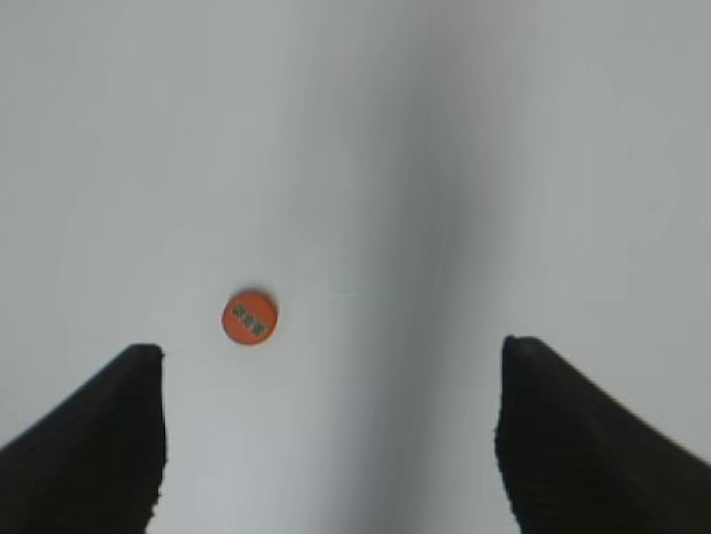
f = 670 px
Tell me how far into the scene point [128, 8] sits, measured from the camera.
14.2 inches
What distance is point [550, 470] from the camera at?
3.9 inches
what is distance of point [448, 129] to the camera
14.6 inches
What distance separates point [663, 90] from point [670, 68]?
0.5 inches
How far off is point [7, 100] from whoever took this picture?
14.1 inches
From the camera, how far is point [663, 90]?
14.9 inches
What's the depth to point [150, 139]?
14.3 inches
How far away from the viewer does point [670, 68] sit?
14.9 inches
